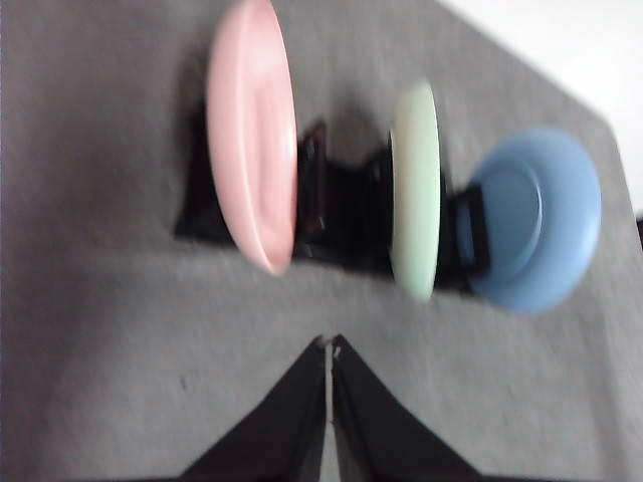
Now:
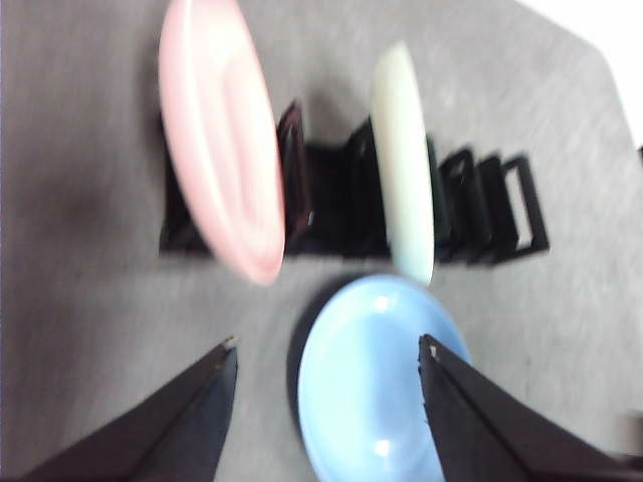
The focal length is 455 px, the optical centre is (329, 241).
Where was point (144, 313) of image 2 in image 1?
[151, 289]
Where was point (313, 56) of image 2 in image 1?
[339, 84]
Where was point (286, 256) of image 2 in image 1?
[292, 256]
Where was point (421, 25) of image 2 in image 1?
[441, 72]
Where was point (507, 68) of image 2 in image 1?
[517, 123]
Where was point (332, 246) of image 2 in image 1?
[335, 256]
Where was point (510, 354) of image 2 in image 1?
[495, 391]
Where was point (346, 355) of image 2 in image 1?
hidden
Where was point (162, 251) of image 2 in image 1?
[175, 234]
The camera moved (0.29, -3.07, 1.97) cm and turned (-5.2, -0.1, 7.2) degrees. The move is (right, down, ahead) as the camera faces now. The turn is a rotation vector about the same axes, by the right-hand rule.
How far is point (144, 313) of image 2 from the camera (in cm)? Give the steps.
Match in image 1: (151, 289)
Lens distortion: small
Without the rotation = (151, 289) rotated by (5.2, 0.1, -7.2) degrees = (158, 269)
Parallax in y = 269 - 313 = -44 px
Pixels from centre = 269 - 241 = 28 px
Depth = (focal length × move down - pixels from centre × move ahead) / parallax = (455 × (-3.07) - 28 × 1.97) / (-44) = (-1396.85 - 55.16) / (-44) = -1452.01 / (-44) = 33.0 cm
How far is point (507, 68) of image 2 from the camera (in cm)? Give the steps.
Match in image 1: (517, 123)
Lens distortion: small
Without the rotation = (517, 123) rotated by (5.2, 0.1, -7.2) degrees = (504, 54)
Parallax in y = 54 - 68 = -14 px
Pixels from centre = 54 - 241 = -187 px
Depth = (focal length × move down - pixels from centre × move ahead) / parallax = (455 × (-3.07) - (-187) × 1.97) / (-14) = (-1396.85 - (-368.39)) / (-14) = -1028.46 / (-14) = 73.5 cm
